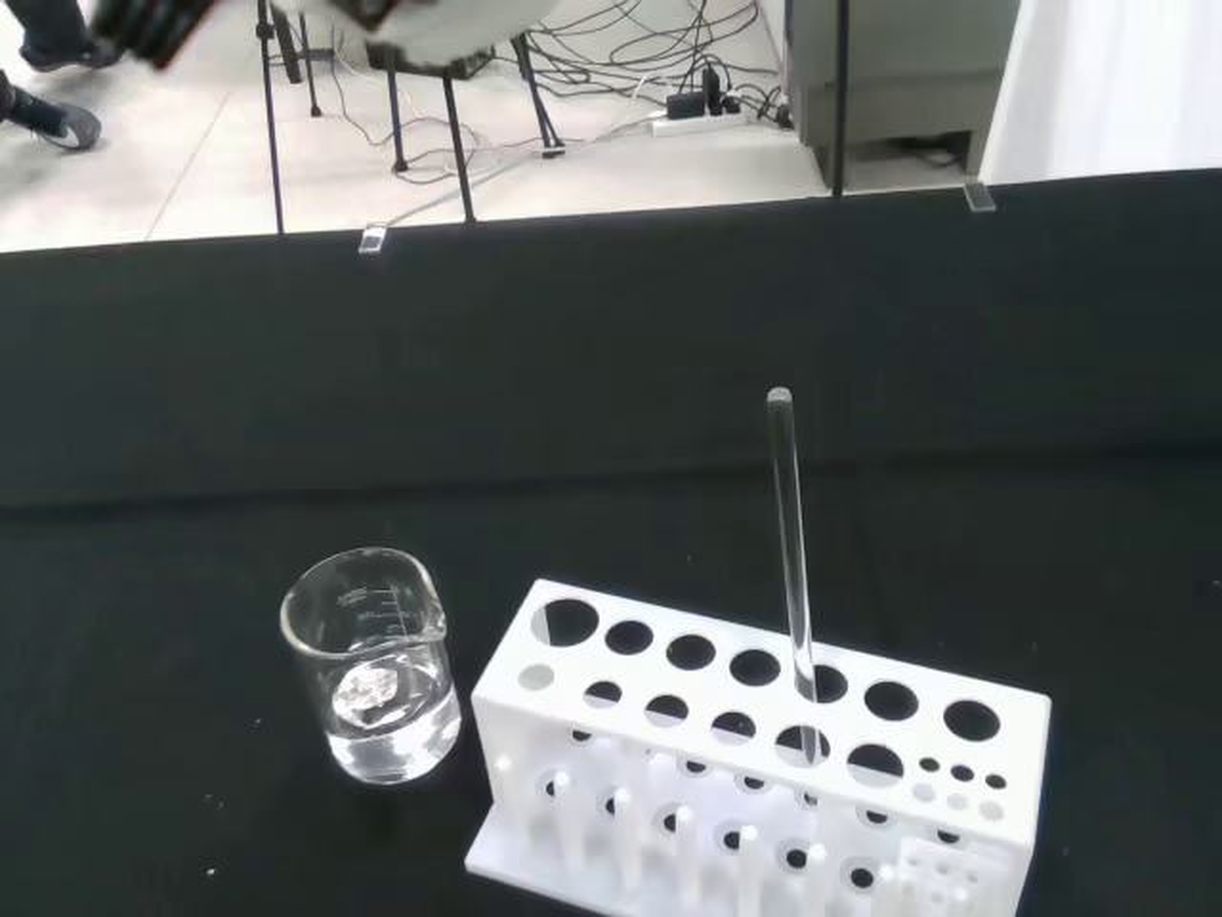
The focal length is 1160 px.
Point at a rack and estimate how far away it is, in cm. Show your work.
Pixel: (766, 767)
Opposite edges: (475, 723), (1031, 852)
Apparent size = sqrt((1031 - 475)**2 + (852 - 723)**2) = 571 px
Actual size ~ 22.7 cm
Distance = focal length * actual size / apparent size = 1160 * 22.7 / 571 = 46.1 cm
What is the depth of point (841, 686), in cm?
49.7
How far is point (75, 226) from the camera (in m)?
2.678
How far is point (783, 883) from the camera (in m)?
0.504
